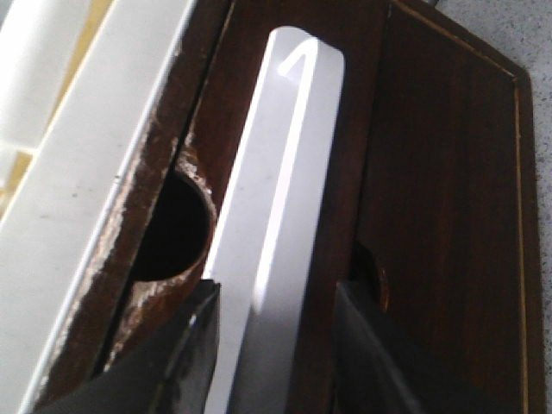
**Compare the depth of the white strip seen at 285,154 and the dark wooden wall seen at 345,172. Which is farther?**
The dark wooden wall.

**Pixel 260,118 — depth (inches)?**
Around 6.1in.

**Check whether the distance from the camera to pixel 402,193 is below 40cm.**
Yes.

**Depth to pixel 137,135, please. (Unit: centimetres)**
Around 15.3cm.

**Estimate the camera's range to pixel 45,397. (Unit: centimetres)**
Around 12.0cm.

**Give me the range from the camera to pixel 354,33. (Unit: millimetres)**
Around 207mm.

